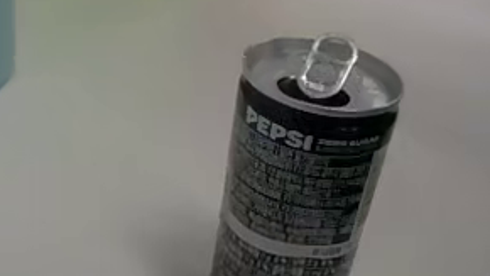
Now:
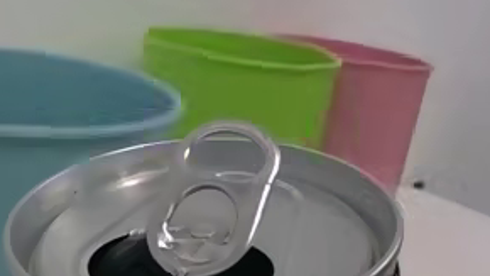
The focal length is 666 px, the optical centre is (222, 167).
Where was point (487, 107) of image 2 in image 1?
out of view
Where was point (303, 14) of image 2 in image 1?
out of view
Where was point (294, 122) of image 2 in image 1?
out of view
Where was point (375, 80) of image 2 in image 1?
out of view
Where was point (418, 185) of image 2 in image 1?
out of view
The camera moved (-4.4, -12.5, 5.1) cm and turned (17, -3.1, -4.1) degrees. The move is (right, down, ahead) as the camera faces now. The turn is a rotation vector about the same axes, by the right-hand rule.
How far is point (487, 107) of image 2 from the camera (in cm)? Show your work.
Same point in image 1: out of view, so can't triangulate
Depth by eye ≈ 110.8 cm
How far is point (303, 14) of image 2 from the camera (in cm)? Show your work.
Same point in image 1: out of view, so can't triangulate
Depth by eye ≈ 73.3 cm
